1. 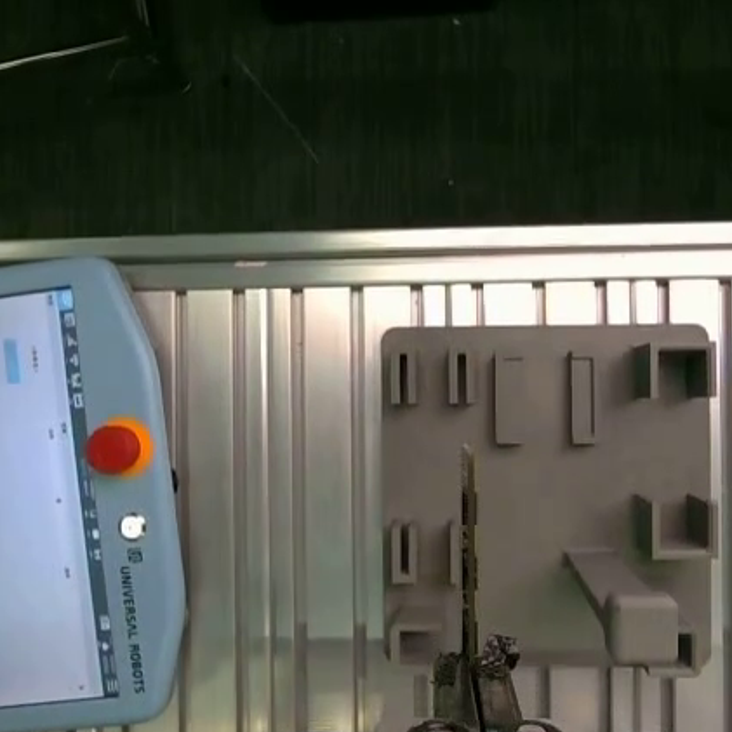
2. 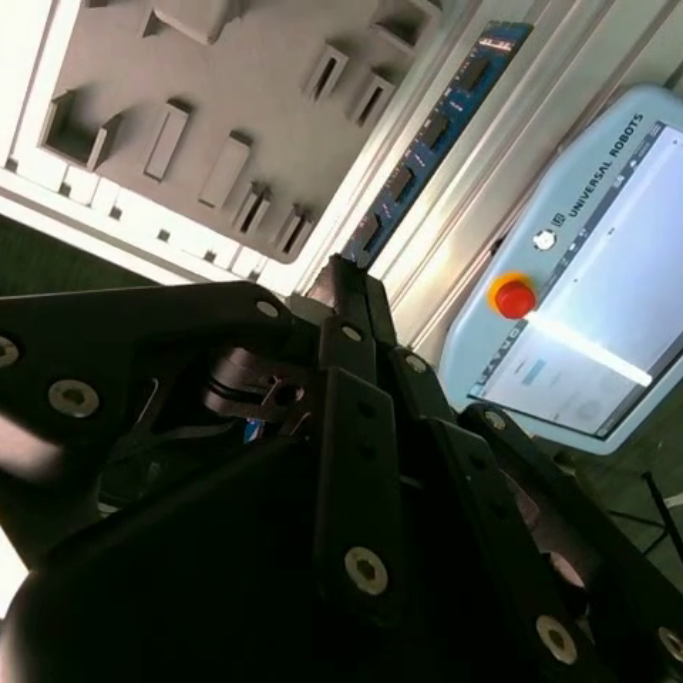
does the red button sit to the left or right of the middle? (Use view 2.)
Right.
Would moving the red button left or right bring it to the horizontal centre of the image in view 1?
Right.
